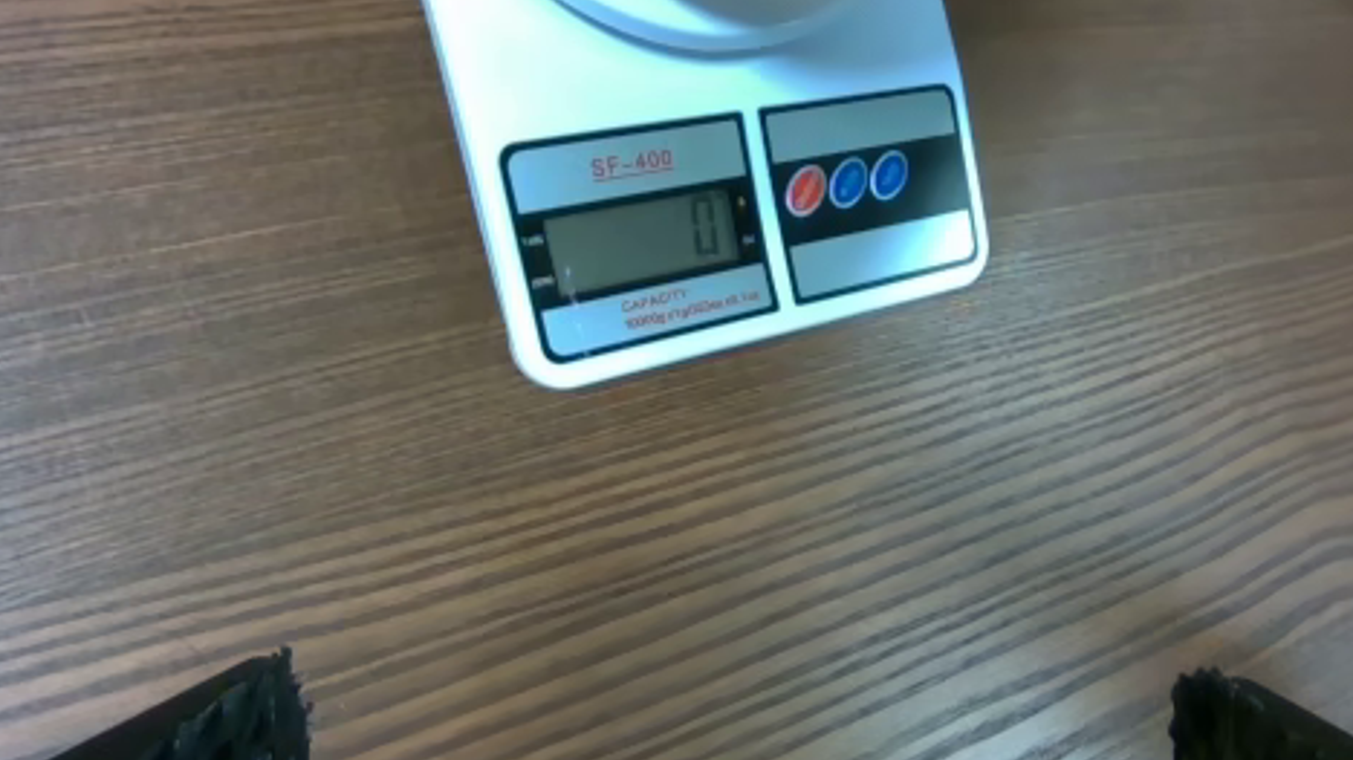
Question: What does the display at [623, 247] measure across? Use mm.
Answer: 19

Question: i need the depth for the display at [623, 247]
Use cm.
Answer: 24

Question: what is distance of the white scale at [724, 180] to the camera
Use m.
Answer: 0.25

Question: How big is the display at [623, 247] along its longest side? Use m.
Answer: 0.05

